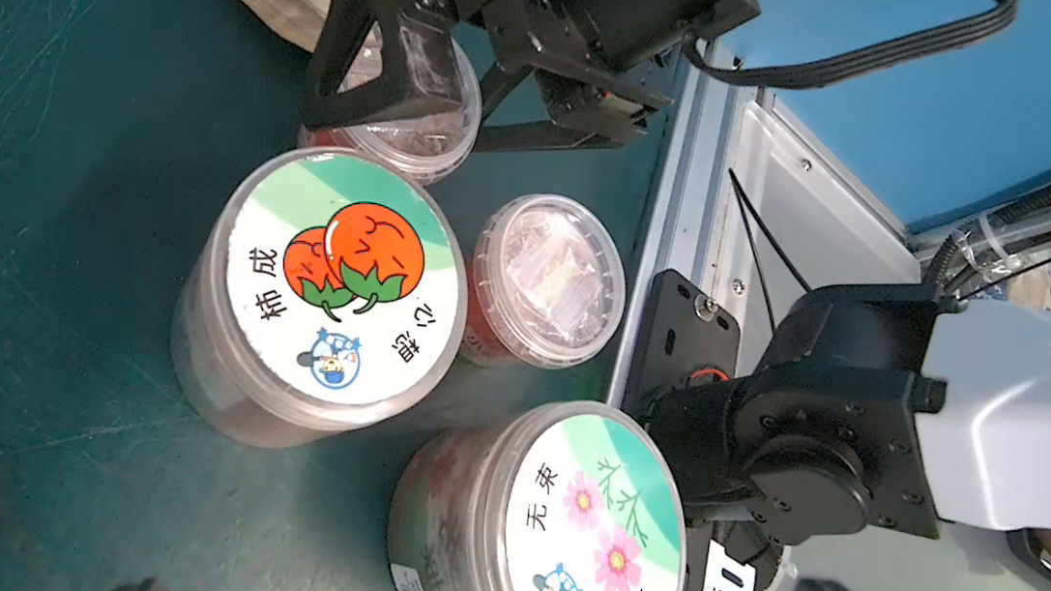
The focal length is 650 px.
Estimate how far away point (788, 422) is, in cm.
26.1
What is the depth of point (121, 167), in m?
0.254
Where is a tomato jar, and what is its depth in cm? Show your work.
Location: (320, 310)
Edges: (204, 250), (446, 371)
Size in the image = sqrt((446 - 204)**2 + (371 - 250)**2) = 271 px
Actual size ~ 8.0 cm
Depth = focal length * actual size / size in the image = 650 * 8.0 / 271 = 19.2 cm
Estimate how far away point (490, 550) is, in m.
0.204
